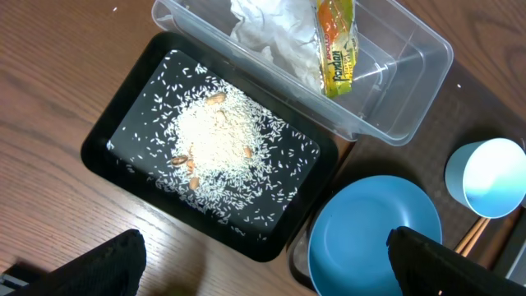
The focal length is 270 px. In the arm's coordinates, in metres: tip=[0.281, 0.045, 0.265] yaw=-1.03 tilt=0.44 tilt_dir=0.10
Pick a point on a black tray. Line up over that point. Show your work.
Black tray: pixel (101, 160)
Spot straight below the gripper: (224, 161)
Error right in the picture ≈ -0.154 m
Error up in the picture ≈ 0.002 m
Picture right, in the arm's axes = (cos(yaw), sin(yaw)) = (cos(-1.03), sin(-1.03)) = (0.515, -0.857)
Picture up, in the arm's axes = (-sin(yaw), cos(yaw)) = (0.857, 0.515)
Move = error right * picture right + error up * picture up = -0.154 * (0.515, -0.857) + 0.002 * (0.857, 0.515) = (-0.078, 0.133) m
Target = tip + move = (0.281, 0.045) + (-0.078, 0.133) = (0.203, 0.178) m
Length of the move = sqrt((-0.078)^2 + 0.133^2) = 0.154 m
Lined up before the move (within 0.02 m)? 0.154 >= 0.02, so no
